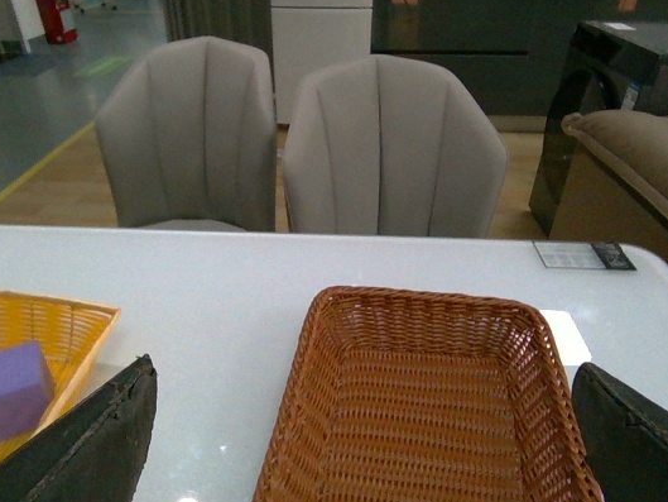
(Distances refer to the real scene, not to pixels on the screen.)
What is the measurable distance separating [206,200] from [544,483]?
108.0 cm

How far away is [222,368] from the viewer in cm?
54.9

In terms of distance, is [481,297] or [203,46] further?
[203,46]

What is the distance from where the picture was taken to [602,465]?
9.0 centimetres

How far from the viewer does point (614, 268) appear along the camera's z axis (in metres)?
0.761

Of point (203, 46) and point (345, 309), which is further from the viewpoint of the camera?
point (203, 46)

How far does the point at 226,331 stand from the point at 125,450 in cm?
52.8

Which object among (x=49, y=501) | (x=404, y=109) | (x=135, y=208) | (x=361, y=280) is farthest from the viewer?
(x=135, y=208)

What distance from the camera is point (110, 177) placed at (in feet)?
4.099

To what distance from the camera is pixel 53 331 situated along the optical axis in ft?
1.783

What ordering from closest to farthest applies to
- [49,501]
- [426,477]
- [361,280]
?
1. [49,501]
2. [426,477]
3. [361,280]

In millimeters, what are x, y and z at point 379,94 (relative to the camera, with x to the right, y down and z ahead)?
(90, -313, 1015)

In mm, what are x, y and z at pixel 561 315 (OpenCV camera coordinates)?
(295, 84, 655)

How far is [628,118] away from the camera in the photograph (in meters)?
1.412

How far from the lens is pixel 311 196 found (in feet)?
3.314

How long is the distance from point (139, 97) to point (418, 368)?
0.967 m

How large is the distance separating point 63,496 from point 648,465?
0.088 m

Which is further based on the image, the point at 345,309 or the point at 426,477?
the point at 345,309

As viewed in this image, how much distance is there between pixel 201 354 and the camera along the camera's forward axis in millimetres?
564

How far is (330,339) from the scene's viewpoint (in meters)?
0.546

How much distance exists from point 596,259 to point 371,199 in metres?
0.460

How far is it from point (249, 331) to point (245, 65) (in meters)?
0.719

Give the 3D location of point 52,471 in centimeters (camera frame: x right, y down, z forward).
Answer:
(-3.8, 3.0, 6.6)
